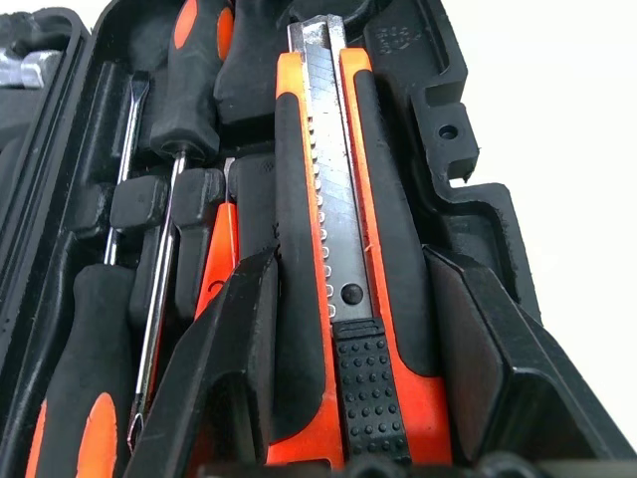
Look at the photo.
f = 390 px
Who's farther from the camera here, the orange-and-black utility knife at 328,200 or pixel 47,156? Pixel 47,156
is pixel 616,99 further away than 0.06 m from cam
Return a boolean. True
